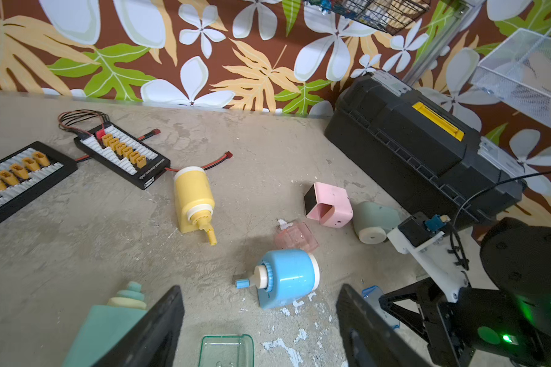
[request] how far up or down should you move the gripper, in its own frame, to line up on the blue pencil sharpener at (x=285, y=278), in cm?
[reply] 12.3 down
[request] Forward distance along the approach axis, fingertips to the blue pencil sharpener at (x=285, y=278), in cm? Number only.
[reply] 10.9
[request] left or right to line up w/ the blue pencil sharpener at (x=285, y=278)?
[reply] right
